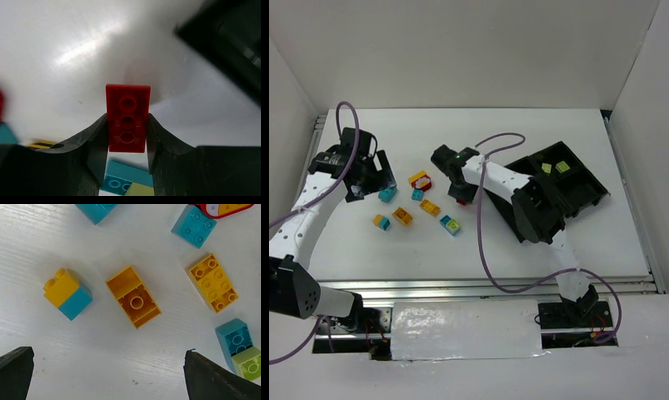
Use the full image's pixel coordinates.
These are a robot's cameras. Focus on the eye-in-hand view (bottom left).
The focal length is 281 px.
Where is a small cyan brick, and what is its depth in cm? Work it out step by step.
Position in the image: (194, 226)
Edge pixels: (180, 216), (208, 234)
Size in the image = √((208 - 180)² + (234 - 216)²) = 33 px
Physical size ≈ 3.4 cm
Depth = focal length · physical size / size in the image = 281 · 3.4 / 33 = 29.0 cm
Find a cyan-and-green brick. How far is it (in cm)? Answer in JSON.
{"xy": [242, 349], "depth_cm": 34.0}
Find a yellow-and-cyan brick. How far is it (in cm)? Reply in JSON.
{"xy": [67, 293], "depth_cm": 27.7}
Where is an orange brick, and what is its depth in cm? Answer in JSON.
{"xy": [133, 297], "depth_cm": 27.7}
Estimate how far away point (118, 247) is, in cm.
29.8
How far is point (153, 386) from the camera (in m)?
0.368
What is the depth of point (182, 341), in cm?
34.9
